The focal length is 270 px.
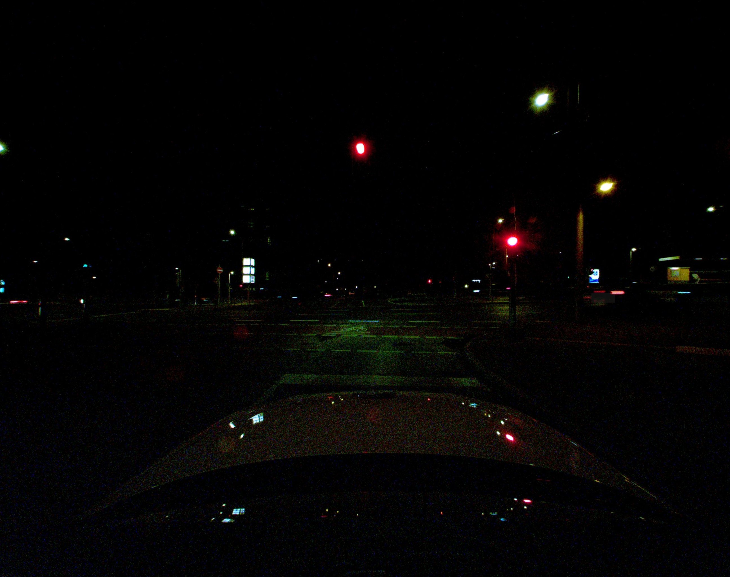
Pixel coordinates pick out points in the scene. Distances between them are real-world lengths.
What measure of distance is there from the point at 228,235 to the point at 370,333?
199 ft

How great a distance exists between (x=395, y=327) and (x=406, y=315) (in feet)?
15.9

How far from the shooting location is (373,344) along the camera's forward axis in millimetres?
7820

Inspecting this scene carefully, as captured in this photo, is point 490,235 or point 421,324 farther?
point 490,235

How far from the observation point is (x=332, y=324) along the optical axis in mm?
12263

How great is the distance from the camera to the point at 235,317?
54.4ft

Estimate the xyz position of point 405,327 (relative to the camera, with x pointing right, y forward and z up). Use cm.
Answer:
(145, 1108, -164)

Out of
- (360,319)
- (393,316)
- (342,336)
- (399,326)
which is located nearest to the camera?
(342,336)

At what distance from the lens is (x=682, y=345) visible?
20.9 ft

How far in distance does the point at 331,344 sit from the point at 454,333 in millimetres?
4550

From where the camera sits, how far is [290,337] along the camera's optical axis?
8937 millimetres

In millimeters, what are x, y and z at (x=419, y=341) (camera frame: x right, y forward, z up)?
(1467, 8076, -1606)

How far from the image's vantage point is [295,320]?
13.6m

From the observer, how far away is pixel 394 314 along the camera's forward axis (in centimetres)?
1677

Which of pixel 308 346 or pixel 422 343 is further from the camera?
pixel 422 343

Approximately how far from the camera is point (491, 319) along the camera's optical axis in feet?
45.0

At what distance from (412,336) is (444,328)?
253 centimetres

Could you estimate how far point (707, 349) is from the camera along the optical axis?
5.84 metres

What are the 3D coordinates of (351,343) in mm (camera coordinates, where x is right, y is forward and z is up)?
(-541, 7852, -1605)

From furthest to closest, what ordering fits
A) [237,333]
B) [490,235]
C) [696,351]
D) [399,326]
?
[490,235] → [399,326] → [237,333] → [696,351]

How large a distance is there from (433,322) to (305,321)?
615 cm

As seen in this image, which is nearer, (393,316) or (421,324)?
(421,324)

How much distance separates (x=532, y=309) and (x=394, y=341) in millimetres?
13963
